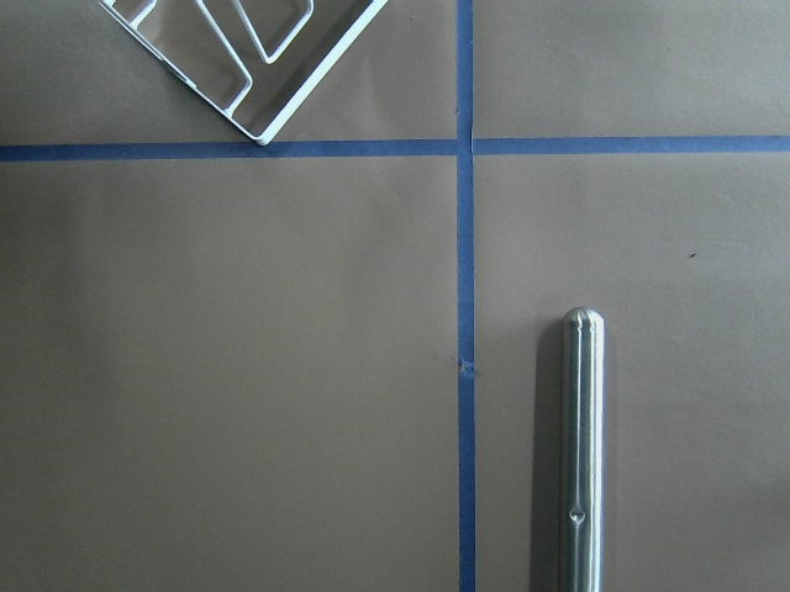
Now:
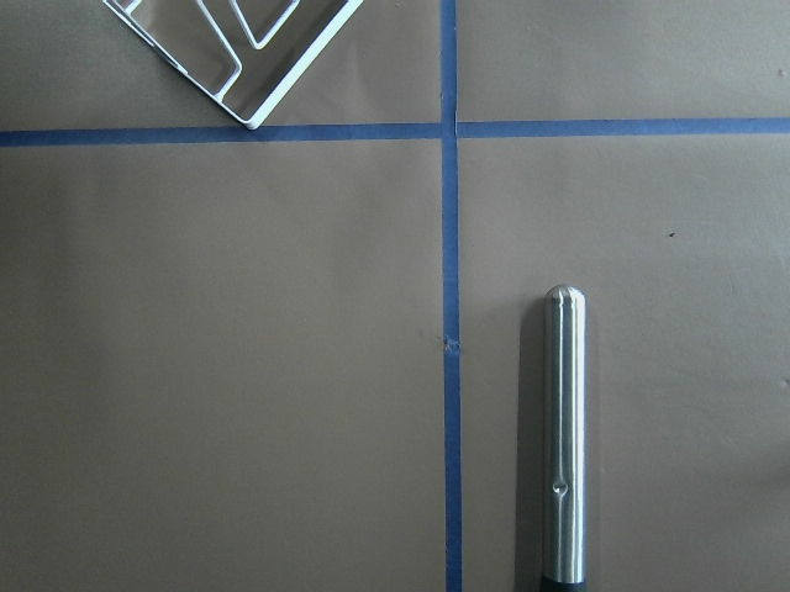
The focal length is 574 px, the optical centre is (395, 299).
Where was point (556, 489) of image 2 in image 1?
[572, 516]
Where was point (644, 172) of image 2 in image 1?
[665, 190]
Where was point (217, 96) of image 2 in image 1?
[227, 112]
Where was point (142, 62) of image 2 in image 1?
[149, 75]
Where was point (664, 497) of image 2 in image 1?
[683, 524]
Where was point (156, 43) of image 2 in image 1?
[163, 57]
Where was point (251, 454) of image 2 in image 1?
[260, 478]
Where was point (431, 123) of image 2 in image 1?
[446, 140]
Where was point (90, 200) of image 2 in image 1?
[96, 217]
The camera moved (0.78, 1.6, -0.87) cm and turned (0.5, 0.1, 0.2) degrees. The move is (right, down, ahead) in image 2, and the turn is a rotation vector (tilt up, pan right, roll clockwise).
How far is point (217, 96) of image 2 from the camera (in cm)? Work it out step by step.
In image 1: (227, 112)
Lens distortion: small
Without the rotation = (227, 112) rotated by (-0.5, -0.1, -0.2) degrees = (226, 118)
Shift in y = 118 − 96 = 22 px
Pixels from centre = 118 − 299 = -181 px
Depth = (focal length × move down − pixels from centre × move ahead) ÷ shift = (574 × 1.6 − (-181) × (-0.87)) ÷ 22 = (918.4 − 157.47) ÷ 22 = 760.93 ÷ 22 = 34.6 cm
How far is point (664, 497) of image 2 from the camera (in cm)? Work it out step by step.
In image 1: (683, 524)
Lens distortion: small
Without the rotation = (683, 524) rotated by (-0.5, -0.1, -0.2) degrees = (684, 529)
Shift in y = 529 − 497 = 32 px
Pixels from centre = 529 − 299 = 230 px
Depth = (focal length × move down − pixels from centre × move ahead) ÷ shift = (574 × 1.6 − 230 × (-0.87)) ÷ 32 = (918.4 − (-200.1)) ÷ 32 = 1118.5 ÷ 32 = 35.0 cm
